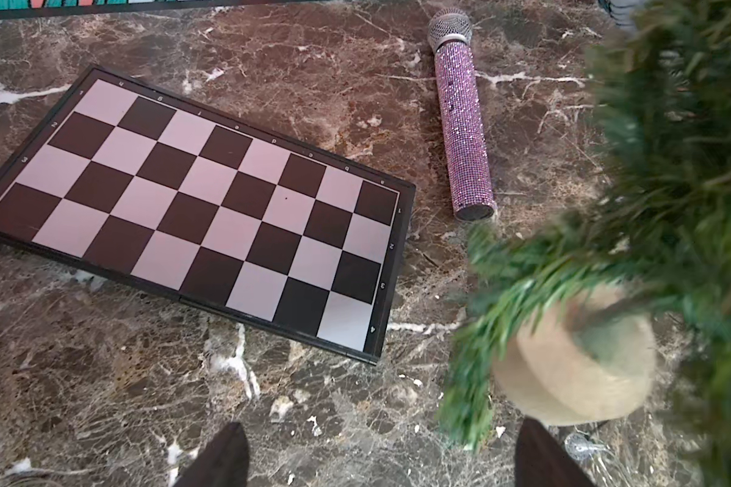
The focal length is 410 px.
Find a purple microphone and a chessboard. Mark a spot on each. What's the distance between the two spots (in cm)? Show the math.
Purple microphone: at (448, 32), depth ≈ 44.5 cm
Chessboard: at (192, 205), depth ≈ 29.8 cm
Difference in the image plane ≈ 27.5 cm
Depth difference = 44.5 − 29.8 = 14.7 cm
Total distance = √(difference in the image plane² + depth difference²) = √(27.5² + 14.7²) = 31.2 cm
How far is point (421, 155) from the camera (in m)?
0.41
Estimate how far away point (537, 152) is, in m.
0.46
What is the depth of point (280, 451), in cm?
26.7
